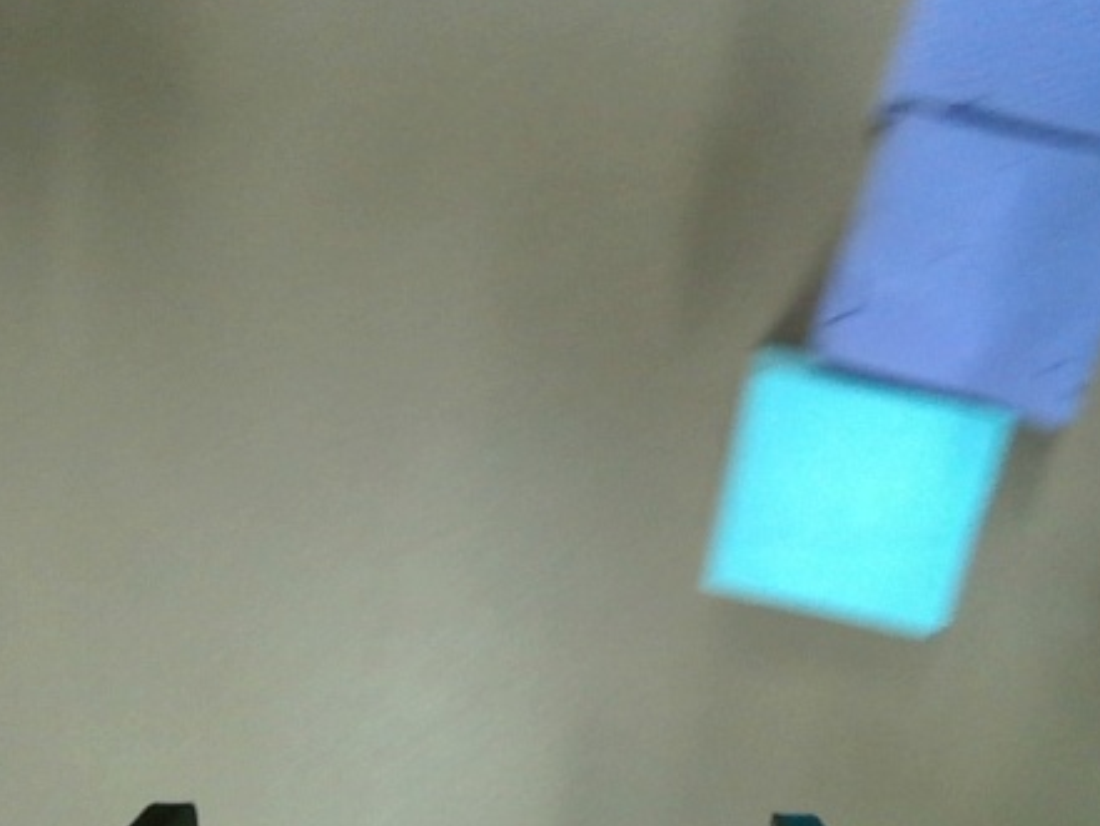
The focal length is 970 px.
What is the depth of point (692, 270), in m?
0.291
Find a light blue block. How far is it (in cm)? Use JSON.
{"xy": [856, 487], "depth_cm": 24.2}
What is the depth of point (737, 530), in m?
0.251
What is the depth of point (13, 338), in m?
0.339
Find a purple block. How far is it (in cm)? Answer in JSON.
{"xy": [991, 255], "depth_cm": 22.4}
